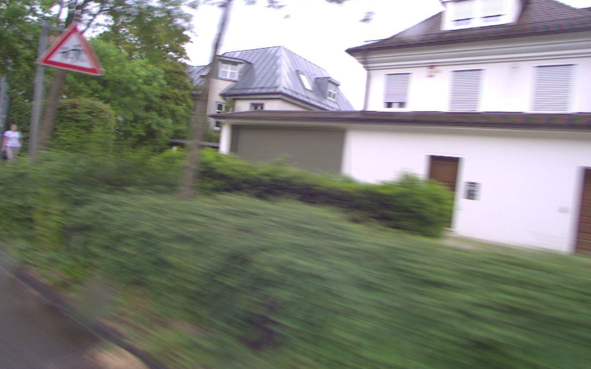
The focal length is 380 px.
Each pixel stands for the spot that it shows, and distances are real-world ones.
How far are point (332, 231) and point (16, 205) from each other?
15.7 ft

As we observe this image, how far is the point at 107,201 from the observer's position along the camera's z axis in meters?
4.64

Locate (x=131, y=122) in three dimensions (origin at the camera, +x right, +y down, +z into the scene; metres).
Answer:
(-7.84, -2.87, 18.34)

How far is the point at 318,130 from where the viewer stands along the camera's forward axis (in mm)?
14419

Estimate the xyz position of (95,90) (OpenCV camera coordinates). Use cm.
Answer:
(-902, -409, 1740)

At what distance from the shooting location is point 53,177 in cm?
572

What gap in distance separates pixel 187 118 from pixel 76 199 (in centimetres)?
1878

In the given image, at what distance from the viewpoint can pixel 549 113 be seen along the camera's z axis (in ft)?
36.4

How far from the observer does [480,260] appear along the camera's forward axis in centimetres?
742

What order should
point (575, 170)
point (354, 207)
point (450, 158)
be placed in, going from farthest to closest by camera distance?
point (450, 158) → point (575, 170) → point (354, 207)

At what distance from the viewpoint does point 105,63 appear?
1785 centimetres

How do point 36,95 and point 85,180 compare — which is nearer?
point 85,180

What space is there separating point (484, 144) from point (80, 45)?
400 inches

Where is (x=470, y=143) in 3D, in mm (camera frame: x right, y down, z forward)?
(5262, -1187, 10998)

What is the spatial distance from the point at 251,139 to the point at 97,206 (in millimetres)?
12478

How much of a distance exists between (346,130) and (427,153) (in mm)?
3159

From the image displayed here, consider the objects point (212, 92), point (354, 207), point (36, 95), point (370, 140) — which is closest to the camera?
point (212, 92)

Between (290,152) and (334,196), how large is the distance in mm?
8621

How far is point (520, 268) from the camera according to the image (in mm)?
6976

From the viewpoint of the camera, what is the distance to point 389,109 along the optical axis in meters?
16.7

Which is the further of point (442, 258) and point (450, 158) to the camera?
point (450, 158)

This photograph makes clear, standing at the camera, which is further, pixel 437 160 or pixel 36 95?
pixel 36 95

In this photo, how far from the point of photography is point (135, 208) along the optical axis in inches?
176
